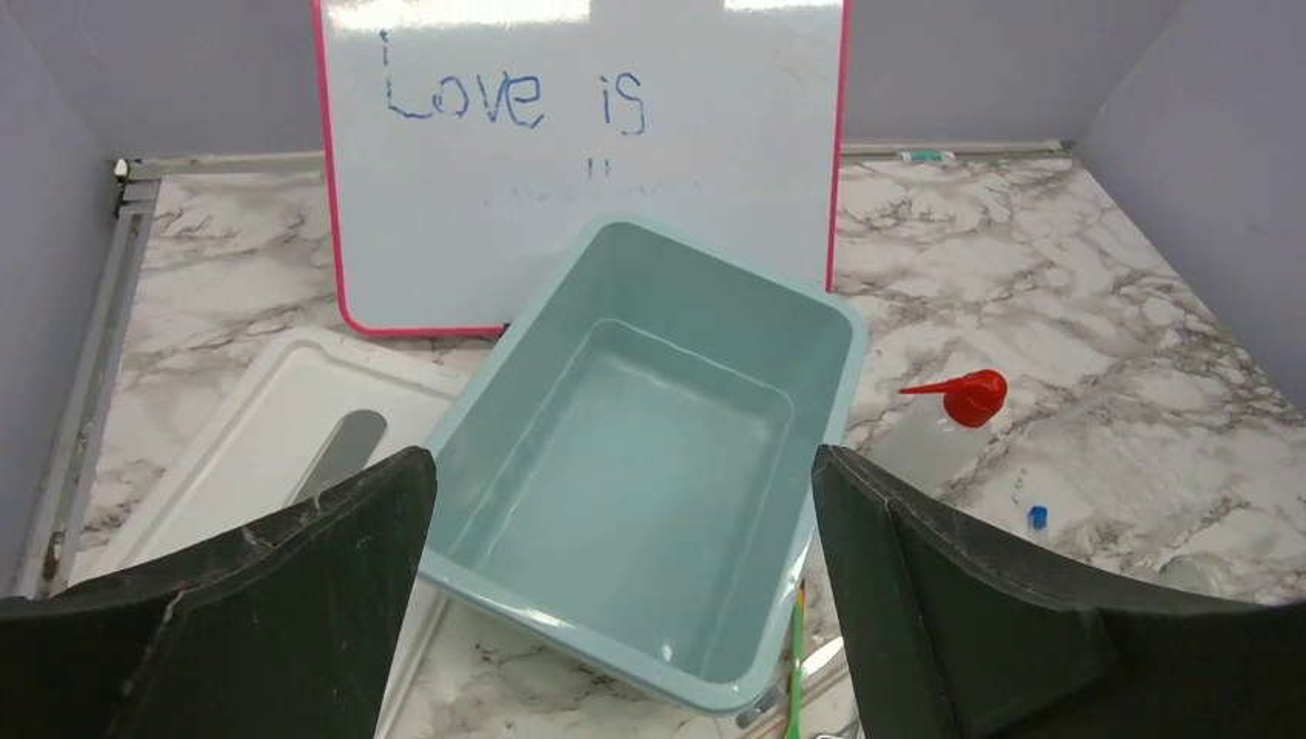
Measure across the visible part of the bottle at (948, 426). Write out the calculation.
Physical size ~ 5.8 cm
Edge pixels: (909, 407), (985, 444)
Size in the image = sqrt((985 - 909)**2 + (444 - 407)**2) = 85 px
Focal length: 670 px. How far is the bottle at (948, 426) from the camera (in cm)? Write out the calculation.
Depth = focal length * physical size / size in the image = 670 * 5.8 / 85 = 45.7 cm
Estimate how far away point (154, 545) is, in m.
0.433
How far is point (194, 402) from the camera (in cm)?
50.0
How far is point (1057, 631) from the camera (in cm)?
6.2
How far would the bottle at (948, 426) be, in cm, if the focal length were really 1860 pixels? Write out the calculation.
Depth = focal length * physical size / size in the image = 1860 * 5.8 / 85 = 126.9 cm
